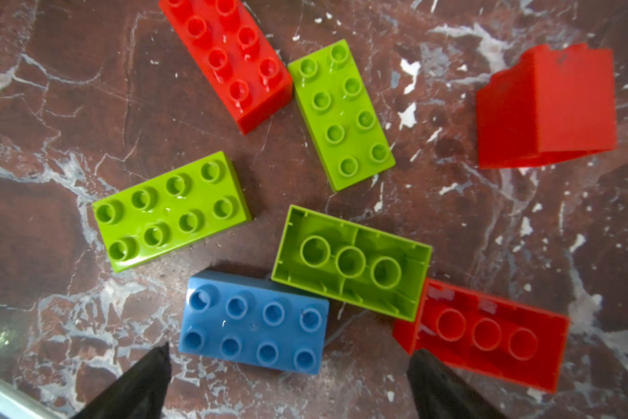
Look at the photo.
What sideways direction in this view does the green lego located at x=183, y=206 need to be moved for it to be in line with the gripper? Right.
in the photo, which way should the gripper shift sideways to get out of the way of the blue brick located at x=253, y=321? Right.
From the camera's viewpoint, is the gripper to the left of the red lego located at x=243, y=68? No.
As the frame is displayed, does the green lego located at x=183, y=206 sit down or up from the blue brick located at x=253, y=321? Up.
Which way does the green lego located at x=183, y=206 have to go in the picture to reach the red lego located at x=243, y=68? Up or down? Up.
